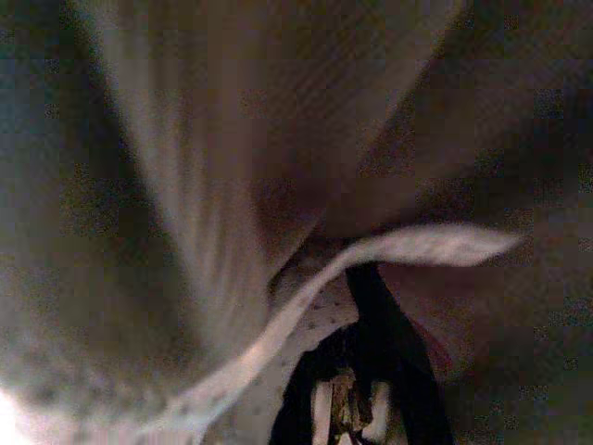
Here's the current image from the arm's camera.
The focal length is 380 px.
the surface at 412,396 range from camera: 0.06 m
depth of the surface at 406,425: 0.06 m
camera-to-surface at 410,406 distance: 0.06 m
